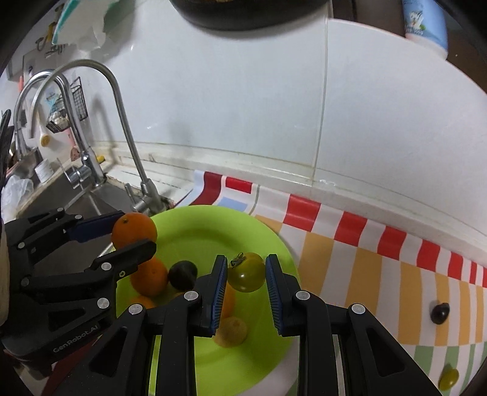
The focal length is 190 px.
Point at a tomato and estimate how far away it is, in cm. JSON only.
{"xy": [247, 270], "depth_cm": 11.9}
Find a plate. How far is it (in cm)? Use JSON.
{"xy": [197, 233], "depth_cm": 21.9}
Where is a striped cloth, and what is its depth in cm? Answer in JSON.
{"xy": [349, 259], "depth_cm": 19.0}
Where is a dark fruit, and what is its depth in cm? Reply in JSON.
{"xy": [183, 274], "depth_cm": 15.8}
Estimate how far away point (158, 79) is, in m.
0.226
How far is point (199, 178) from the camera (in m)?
0.291
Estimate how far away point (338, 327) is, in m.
0.062
